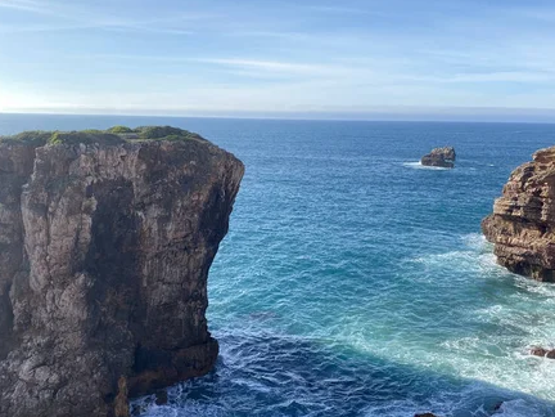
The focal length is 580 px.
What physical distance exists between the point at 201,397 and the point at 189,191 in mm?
15833

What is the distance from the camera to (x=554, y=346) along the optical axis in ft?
158

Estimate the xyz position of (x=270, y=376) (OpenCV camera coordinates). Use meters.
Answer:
(-0.56, 13.50, 45.97)

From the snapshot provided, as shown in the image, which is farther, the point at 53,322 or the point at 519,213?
the point at 519,213

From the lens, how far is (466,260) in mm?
73173

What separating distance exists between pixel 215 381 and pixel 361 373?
38.4 ft

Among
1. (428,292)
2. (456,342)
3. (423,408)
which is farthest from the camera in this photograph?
(428,292)

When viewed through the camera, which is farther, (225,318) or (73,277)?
(225,318)

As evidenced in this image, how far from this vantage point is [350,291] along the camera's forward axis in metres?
62.6

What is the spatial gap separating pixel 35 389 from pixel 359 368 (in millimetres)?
24060

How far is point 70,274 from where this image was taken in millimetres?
40806

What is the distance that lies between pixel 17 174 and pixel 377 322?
3365 cm

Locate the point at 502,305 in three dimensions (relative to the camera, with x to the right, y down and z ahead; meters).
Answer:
(23.14, 9.97, 58.11)

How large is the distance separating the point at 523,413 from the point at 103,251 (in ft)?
106

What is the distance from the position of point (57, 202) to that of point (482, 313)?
40359 millimetres

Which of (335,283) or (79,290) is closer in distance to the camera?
(79,290)

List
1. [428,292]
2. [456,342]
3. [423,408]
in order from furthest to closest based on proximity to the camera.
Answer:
[428,292], [456,342], [423,408]

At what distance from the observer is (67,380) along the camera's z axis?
128ft

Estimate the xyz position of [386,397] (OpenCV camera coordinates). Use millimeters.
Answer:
(8022, 13908, 41905)

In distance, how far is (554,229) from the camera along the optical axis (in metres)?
65.0

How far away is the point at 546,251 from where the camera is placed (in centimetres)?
6445

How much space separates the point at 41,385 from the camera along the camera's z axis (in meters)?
38.1

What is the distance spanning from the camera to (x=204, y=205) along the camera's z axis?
46983mm
